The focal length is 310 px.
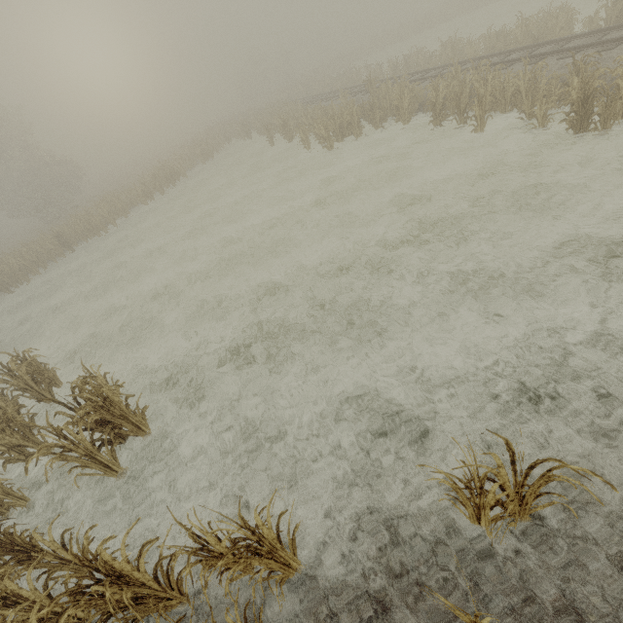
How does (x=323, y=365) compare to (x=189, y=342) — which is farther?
(x=189, y=342)

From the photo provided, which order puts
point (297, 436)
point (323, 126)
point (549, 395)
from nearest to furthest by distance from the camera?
1. point (549, 395)
2. point (297, 436)
3. point (323, 126)

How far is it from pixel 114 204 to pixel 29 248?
6.19 metres

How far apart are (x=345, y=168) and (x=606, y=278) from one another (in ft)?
38.2

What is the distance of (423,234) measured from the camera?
330 inches

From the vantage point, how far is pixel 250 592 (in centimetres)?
387

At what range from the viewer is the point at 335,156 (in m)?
16.6

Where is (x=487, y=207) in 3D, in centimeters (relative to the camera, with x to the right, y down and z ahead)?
(463, -273, 821)

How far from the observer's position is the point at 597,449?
12.0 feet

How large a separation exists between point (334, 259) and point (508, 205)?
4657 mm

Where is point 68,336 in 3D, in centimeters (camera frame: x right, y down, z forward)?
(-930, 95, 1193)

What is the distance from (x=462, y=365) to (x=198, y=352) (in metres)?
6.24

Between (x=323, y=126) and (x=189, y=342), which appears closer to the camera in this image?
(x=189, y=342)

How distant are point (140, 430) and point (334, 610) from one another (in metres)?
4.75

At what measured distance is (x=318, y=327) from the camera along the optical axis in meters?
7.17

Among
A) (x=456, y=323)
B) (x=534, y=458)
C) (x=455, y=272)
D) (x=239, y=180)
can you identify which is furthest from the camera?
(x=239, y=180)

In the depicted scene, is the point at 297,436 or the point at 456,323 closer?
the point at 297,436

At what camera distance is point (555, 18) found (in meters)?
14.0

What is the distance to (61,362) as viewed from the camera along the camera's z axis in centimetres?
1053

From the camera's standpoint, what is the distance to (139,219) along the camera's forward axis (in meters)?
22.6

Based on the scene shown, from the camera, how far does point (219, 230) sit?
14680 millimetres

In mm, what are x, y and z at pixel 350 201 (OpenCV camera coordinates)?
(1477, -4103, 11672)

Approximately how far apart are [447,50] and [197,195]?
18.5 metres
